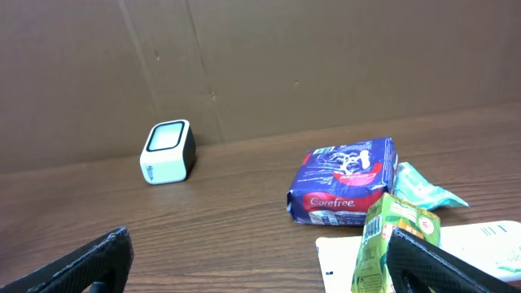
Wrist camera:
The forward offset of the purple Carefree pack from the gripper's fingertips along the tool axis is 20.3 cm.
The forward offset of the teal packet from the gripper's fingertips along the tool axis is 20.8 cm.
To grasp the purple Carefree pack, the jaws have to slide right.
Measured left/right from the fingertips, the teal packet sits 19.8 cm right.
